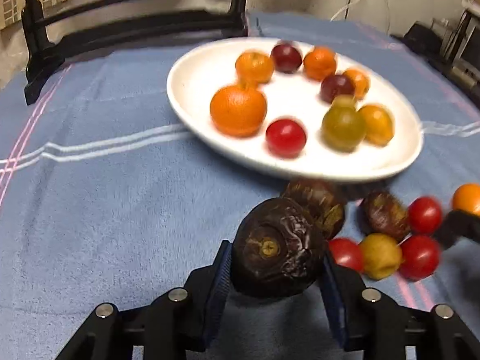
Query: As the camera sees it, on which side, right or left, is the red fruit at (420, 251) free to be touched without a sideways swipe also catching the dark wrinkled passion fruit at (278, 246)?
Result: right
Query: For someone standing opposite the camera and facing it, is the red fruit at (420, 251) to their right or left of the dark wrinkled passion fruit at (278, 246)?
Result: left
